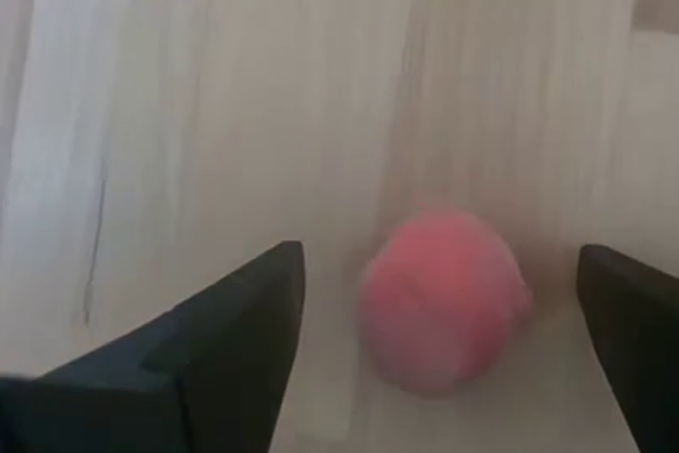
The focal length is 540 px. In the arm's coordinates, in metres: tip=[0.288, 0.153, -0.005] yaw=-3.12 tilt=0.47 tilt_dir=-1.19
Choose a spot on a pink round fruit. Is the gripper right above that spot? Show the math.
Pink round fruit: at (445, 300)
Where the gripper would land: (450, 274)
Gap right in the picture ≈ 0.001 m
Gap up in the picture ≈ -0.003 m
Picture right, in the arm's axes = (cos(yaw), sin(yaw)) = (cos(-3.12), sin(-3.12)) = (-1.000, -0.022)
Picture up, in the arm's axes = (-sin(yaw), cos(yaw)) = (0.022, -1.000)
Move = gap right * picture right + gap up * picture up = 0.001 * (-1.000, -0.022) + (-0.003) * (0.022, -1.000) = (-0.001, 0.003) m
Goal = tip + move = (0.288, 0.153) + (-0.001, 0.003) = (0.287, 0.156) m
Distance to move = sqrt((-0.001)^2 + 0.003^2) = 0.003 m
Lined up (within 0.02 m)? 0.003 < 0.02, so yes
